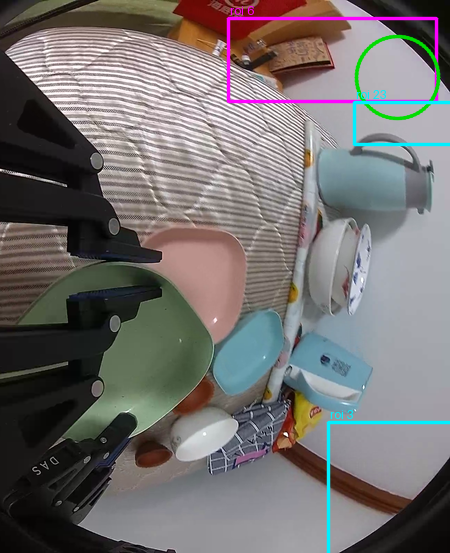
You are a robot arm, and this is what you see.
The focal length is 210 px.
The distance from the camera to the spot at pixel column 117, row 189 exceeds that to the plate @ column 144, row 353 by 2.4 cm.
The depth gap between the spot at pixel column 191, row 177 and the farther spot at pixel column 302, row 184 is 11.2 cm.
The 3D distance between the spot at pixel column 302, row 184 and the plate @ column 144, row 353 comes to 35.8 cm.
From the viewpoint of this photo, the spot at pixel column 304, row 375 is 37.8 cm away.
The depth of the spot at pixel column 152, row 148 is 18.6 cm.
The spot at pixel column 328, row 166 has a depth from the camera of 32.3 cm.
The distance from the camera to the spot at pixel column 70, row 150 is 5.2 cm.
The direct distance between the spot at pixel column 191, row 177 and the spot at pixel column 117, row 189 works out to 8.4 cm.
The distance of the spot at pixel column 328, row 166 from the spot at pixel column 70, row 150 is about 41.8 cm.
